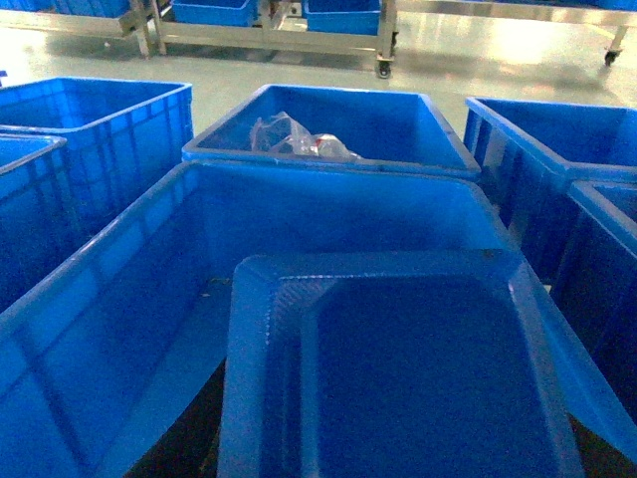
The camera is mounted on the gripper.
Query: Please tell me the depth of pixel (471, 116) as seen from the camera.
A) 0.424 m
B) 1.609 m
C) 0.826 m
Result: C)
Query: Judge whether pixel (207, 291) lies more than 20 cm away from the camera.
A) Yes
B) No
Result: A)
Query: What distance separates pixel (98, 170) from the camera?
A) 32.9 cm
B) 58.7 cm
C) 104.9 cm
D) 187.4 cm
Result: B)
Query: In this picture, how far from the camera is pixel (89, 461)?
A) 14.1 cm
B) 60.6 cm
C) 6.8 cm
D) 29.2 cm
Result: D)
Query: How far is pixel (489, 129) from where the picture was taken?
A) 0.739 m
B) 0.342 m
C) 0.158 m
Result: A)
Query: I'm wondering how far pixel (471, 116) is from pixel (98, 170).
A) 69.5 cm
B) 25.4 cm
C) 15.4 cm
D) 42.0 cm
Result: A)
